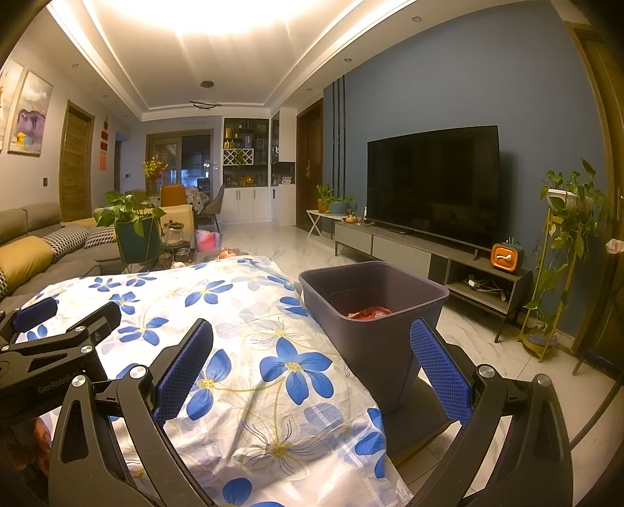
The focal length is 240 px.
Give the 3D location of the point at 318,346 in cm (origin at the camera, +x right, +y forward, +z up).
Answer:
(0.9, 33.3, -13.1)

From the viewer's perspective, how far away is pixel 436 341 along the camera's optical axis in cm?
8.8

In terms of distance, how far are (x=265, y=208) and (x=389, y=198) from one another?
139.16 inches

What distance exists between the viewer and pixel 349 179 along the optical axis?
2.989 meters

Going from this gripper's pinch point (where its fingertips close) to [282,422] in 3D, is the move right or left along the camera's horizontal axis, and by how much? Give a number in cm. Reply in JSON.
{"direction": "left", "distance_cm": 3.3}

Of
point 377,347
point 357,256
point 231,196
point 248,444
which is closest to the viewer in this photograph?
point 248,444

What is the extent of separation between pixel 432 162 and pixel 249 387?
1894 millimetres

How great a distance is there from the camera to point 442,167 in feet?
4.970

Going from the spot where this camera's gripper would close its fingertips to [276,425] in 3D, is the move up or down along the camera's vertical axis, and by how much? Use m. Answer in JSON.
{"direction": "down", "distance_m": 0.147}

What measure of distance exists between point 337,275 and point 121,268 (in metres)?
1.647

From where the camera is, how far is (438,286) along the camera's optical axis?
0.405m

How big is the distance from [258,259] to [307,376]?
51.1 cm

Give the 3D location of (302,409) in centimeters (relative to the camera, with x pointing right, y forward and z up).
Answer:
(-1.1, 23.4, -17.4)

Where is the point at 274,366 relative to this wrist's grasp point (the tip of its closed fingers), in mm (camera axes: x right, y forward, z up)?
(-48, 145, -100)

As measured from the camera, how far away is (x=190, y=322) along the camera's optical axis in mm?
350

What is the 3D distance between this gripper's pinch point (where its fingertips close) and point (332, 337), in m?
0.256

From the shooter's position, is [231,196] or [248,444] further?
[231,196]

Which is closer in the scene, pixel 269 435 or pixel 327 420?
pixel 269 435

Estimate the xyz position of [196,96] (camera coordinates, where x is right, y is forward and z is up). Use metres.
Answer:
(-2.169, 3.417, 2.978)

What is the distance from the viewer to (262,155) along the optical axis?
16.078 feet

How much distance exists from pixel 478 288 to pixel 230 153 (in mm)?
5010

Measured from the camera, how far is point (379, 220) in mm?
2312

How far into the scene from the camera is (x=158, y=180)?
3.660m

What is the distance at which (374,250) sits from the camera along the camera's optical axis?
204.5 centimetres

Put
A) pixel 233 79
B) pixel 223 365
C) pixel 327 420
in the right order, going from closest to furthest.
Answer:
pixel 327 420, pixel 223 365, pixel 233 79

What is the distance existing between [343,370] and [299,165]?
4601mm

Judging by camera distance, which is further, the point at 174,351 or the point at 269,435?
the point at 269,435
